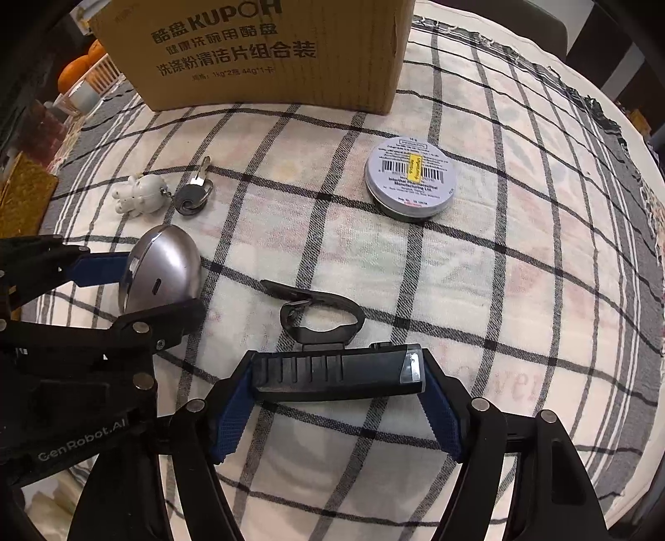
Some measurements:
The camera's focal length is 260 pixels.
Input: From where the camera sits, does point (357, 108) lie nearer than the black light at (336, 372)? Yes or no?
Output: no
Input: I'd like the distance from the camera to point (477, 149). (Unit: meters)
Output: about 0.143 m
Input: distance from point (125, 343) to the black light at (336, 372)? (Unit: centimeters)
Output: about 8.2 cm
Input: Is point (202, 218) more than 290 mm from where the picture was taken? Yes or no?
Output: no
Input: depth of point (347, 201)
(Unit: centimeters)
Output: about 13.7 cm
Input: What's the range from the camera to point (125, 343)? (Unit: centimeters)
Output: about 6.5 cm
